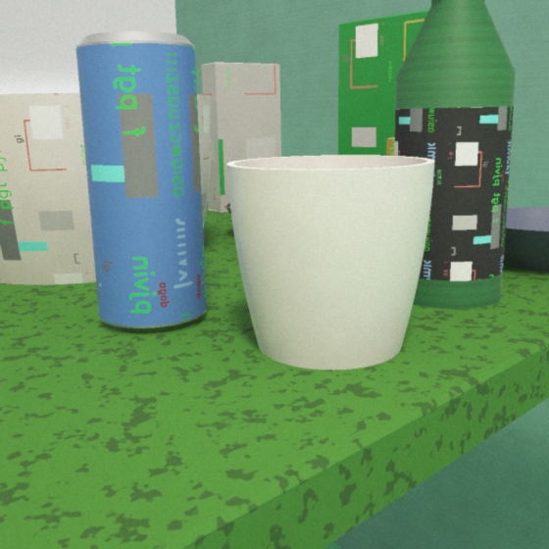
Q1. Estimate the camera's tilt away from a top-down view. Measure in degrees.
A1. 76 deg.

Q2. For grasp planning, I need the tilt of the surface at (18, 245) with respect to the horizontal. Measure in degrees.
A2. 79 deg.

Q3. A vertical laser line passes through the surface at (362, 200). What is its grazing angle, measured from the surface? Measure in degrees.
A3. 3 deg.

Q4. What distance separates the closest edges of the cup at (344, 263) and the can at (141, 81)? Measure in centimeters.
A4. 2.5 cm.

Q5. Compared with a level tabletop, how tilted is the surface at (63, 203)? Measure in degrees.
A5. 83 deg.

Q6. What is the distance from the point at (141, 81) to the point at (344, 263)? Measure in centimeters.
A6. 11.9 cm.

